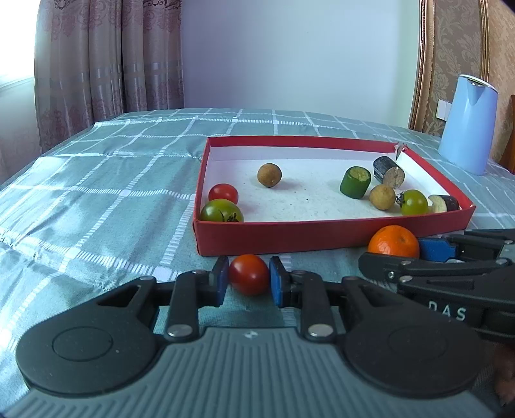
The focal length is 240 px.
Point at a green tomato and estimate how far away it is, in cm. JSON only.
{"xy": [219, 209], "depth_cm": 17.7}
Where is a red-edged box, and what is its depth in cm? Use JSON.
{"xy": [304, 213], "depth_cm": 23.0}
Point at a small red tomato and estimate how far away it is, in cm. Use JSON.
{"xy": [249, 275], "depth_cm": 13.9}
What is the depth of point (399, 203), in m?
0.226
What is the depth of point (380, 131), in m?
0.567
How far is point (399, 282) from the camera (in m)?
0.100
